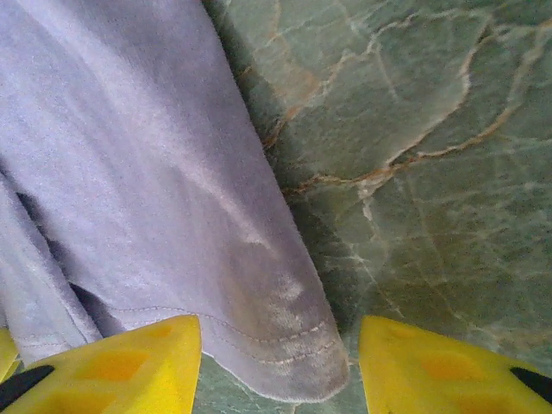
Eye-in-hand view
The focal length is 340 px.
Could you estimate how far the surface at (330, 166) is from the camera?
8.0 centimeters.

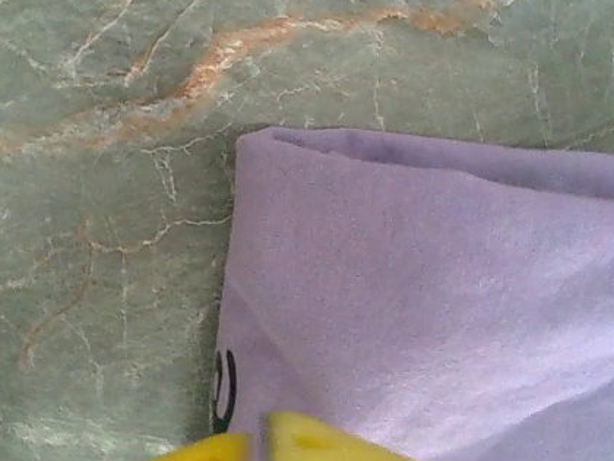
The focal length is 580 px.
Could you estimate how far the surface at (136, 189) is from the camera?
13.9 centimeters.

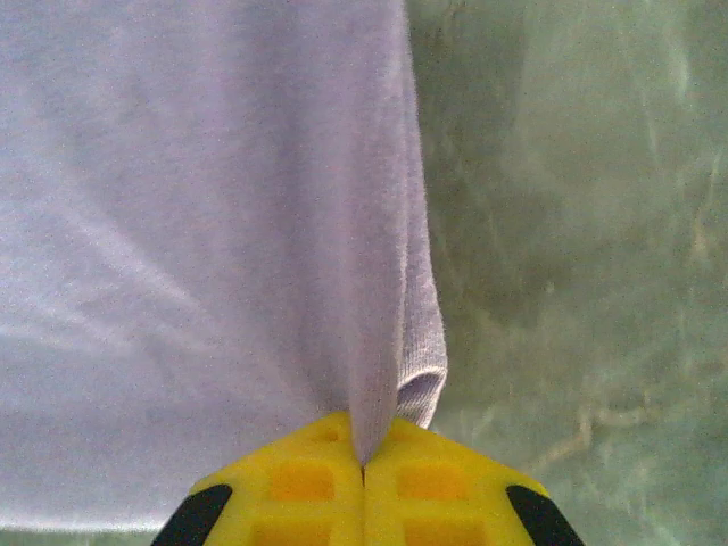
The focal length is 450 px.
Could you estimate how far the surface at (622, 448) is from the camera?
10.0 centimeters.

